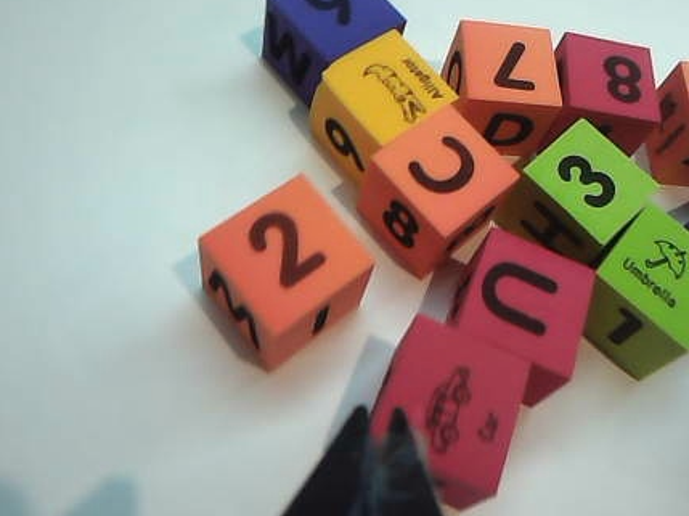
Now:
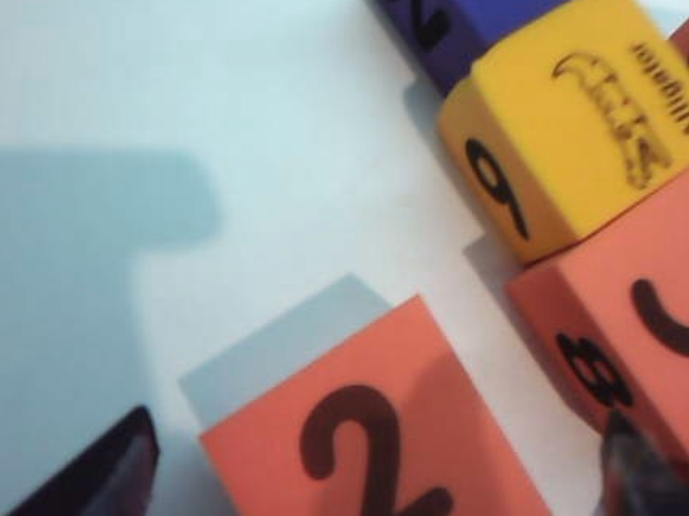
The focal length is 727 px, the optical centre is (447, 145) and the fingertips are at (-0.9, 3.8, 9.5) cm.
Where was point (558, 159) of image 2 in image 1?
[368, 111]
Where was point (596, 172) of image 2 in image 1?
[388, 116]
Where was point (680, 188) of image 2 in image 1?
[430, 122]
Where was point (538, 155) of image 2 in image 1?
[358, 109]
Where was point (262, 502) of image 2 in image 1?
[232, 262]
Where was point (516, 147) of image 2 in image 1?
[347, 107]
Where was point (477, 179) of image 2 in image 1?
[333, 145]
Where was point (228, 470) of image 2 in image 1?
[213, 251]
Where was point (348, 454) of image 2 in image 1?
[273, 240]
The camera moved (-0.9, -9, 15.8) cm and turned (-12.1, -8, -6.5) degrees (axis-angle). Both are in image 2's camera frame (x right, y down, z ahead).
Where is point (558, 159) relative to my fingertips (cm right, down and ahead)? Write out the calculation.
In image 1: (368, 111)
Lens distortion: small
With the camera's turn undone = (368, 111) rotated by (12.1, 8, 6.5) degrees = (482, -49)
Shift in y = -49 - 159 = -208 px
Pixels from centre = -49 - 145 = -194 px
Depth = (focal length × move down - pixels from centre × move ahead) / shift = (727 × (-9) - (-194) × 15.8) / (-208) = (-6543 - (-3065.2)) / (-208) = -3477.8 / (-208) = 16.7 cm
Right of the camera = (x - centre x) × depth / focal length = (558 - 447) × 16.7 / 727 = 2.5 cm
Down from the camera = (y - centre y) × depth / focal length = (159 - 145) × 16.7 / 727 = 0.3 cm
From the fingertips = (right, down, depth) - fingertips = (2.5, 0.3, 16.7) - (-0.9, 3.8, 9.5) = (3.4, -3.5, 7.2) cm
Would the fingertips close on that exact spot? no
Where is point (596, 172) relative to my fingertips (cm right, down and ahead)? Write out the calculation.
In image 1: (388, 116)
Lens distortion: small
With the camera's turn undone = (388, 116) rotated by (12.1, 8, 6.5) degrees = (502, -42)
Shift in y = -42 - 172 = -214 px
Pixels from centre = -42 - 145 = -187 px
Depth = (focal length × move down - pixels from centre × move ahead) / shift = (727 × (-9) - (-187) × 15.8) / (-214) = (-6543 - (-2954.6)) / (-214) = -3588.4 / (-214) = 16.8 cm
Right of the camera = (x - centre x) × depth / focal length = (596 - 447) × 16.8 / 727 = 3.4 cm
Down from the camera = (y - centre y) × depth / focal length = (172 - 145) × 16.8 / 727 = 0.6 cm
From the fingertips = (right, down, depth) - fingertips = (3.4, 0.6, 16.8) - (-0.9, 3.8, 9.5) = (4.3, -3.2, 7.3) cm
Would the fingertips close on that exact spot? no
